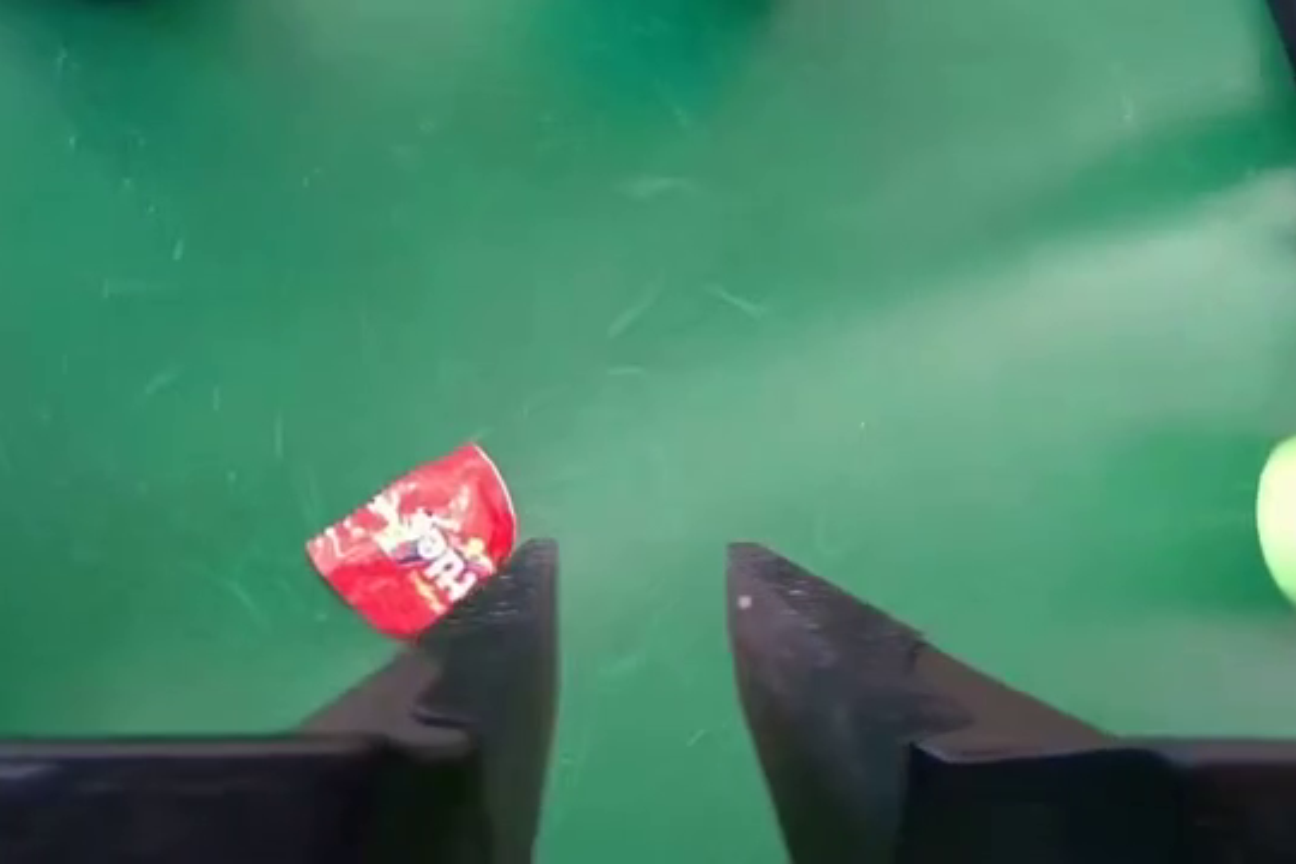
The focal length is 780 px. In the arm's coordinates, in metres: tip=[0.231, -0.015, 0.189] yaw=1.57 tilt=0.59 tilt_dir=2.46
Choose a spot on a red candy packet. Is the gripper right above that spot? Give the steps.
Red candy packet: pixel (421, 543)
Going straight down, the gripper lands at: (402, 541)
Error right in the image ~ 0.007 m
Error up in the image ~ -0.001 m
Image right, in the arm's axes = (cos(yaw), sin(yaw)) = (cos(1.57), sin(1.57)) = (0.001, 1.000)
Image up, in the arm's axes = (-sin(yaw), cos(yaw)) = (-1.000, 0.001)
Move = error right * image right + error up * image up = 0.007 * (0.001, 1.000) + (-0.001) * (-1.000, 0.001) = (0.001, 0.007) m
Goal = tip + move = (0.231, -0.015) + (0.001, 0.007) = (0.232, -0.008) m
Distance to move = sqrt(0.001**2 + 0.007**2) = 0.007 m
Lined up (within 0.02 m)? 0.007 < 0.02, so yes
